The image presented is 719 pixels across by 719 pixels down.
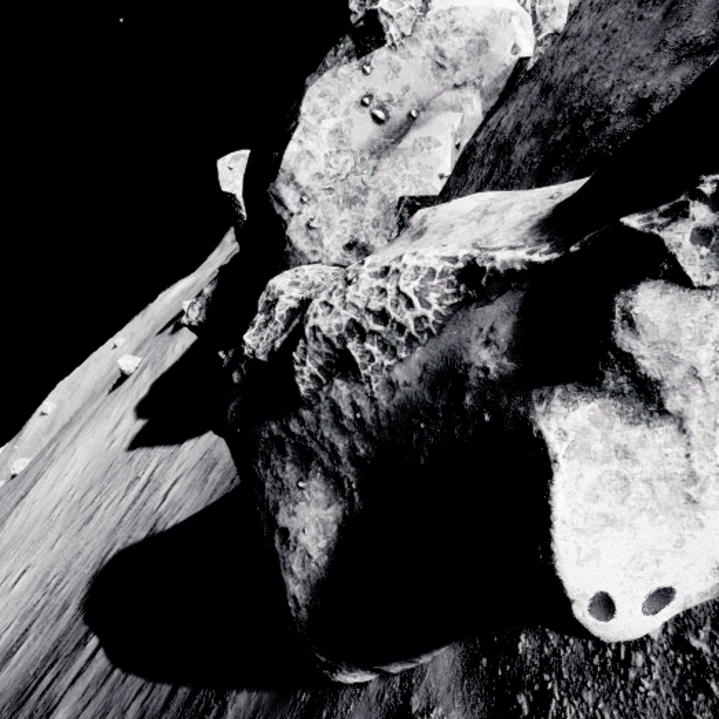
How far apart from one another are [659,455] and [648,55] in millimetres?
9859

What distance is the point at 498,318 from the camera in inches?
108

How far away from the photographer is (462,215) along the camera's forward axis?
4.64 metres

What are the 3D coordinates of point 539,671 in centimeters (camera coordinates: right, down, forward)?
(116, 201, 286)

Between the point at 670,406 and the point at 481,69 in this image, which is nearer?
the point at 670,406

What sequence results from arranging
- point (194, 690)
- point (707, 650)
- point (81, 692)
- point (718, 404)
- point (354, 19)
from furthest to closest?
point (354, 19)
point (81, 692)
point (194, 690)
point (707, 650)
point (718, 404)

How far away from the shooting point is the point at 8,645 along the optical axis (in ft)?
66.7

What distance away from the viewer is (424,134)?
43.8ft

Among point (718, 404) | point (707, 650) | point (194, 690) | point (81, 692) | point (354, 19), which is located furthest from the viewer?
point (354, 19)

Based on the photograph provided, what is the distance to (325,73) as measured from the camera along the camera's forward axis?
13759 millimetres

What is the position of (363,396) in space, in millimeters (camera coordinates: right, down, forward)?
(34, 287, 3474)

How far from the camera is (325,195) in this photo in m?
14.1

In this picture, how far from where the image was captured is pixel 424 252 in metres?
3.33

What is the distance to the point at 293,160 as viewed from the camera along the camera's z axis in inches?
539

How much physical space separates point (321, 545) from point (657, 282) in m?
3.10

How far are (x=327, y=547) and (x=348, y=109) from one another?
530 inches

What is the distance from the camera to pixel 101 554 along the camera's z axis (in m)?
20.7

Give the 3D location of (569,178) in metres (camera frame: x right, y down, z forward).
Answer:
(3.72, -3.22, 7.69)

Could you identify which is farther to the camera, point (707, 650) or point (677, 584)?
point (707, 650)

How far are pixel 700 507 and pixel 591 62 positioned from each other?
1283cm

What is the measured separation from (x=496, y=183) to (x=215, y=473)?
45.9ft

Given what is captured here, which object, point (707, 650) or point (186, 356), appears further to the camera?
point (186, 356)

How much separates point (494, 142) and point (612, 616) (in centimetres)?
1448
